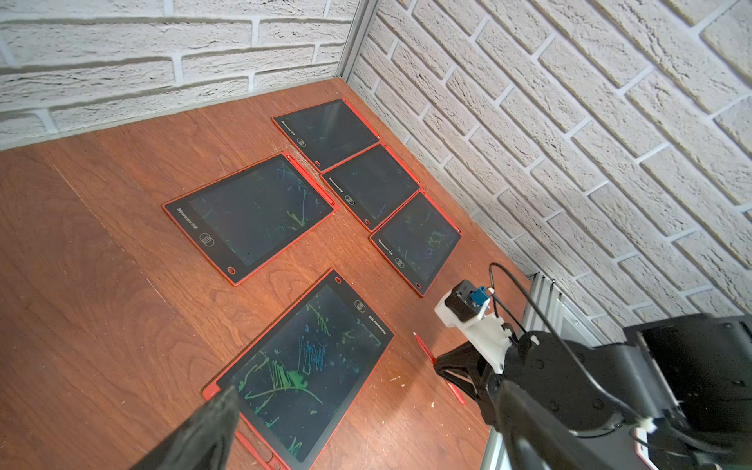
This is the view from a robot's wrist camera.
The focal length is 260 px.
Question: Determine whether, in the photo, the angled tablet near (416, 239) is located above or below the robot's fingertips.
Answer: In the photo, the angled tablet near (416, 239) is above the robot's fingertips.

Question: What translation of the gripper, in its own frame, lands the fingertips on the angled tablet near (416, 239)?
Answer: The hand-frame displacement from the fingertips to the angled tablet near (416, 239) is 9.3 cm to the right, 14.7 cm down and 41.5 cm forward.

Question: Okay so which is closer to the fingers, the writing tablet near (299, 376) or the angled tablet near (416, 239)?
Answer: The writing tablet, it's closer.

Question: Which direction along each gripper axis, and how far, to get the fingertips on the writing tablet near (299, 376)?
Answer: The gripper should go 9.1 cm to the left, 20.5 cm down and 16.5 cm forward.

